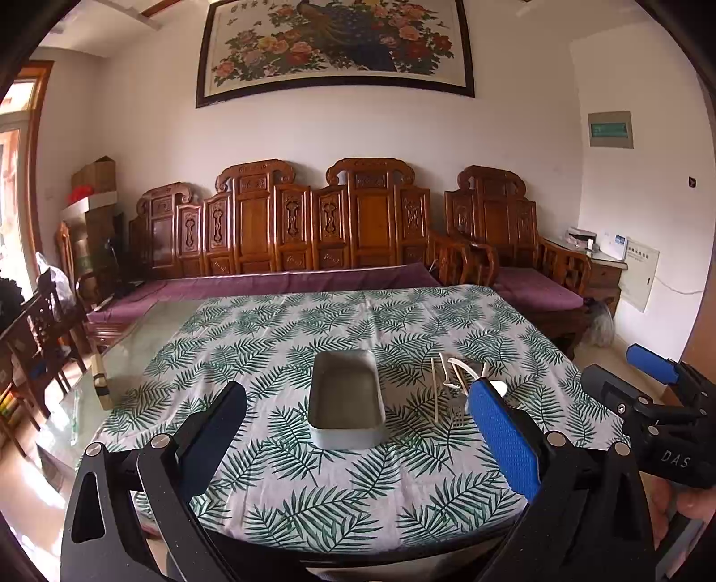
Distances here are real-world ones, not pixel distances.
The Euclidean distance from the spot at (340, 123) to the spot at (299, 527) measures 1.77 metres.
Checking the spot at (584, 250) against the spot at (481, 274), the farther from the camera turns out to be the spot at (584, 250).
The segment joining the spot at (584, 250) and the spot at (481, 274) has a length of 1.06 metres.
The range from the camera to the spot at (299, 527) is 0.27 metres.
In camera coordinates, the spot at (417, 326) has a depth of 0.75 metres.
